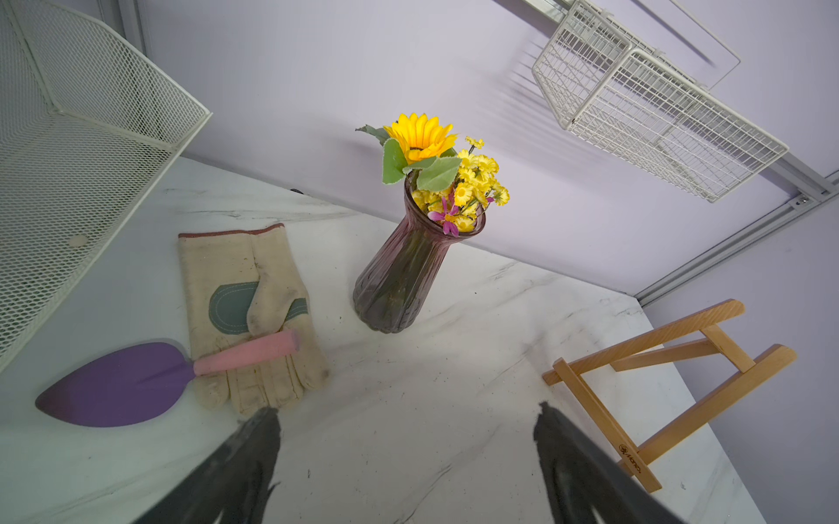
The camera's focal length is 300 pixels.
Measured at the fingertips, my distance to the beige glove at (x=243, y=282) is 36.5 cm.
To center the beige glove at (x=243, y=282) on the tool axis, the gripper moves 22.2 cm to the left and 11.2 cm down.
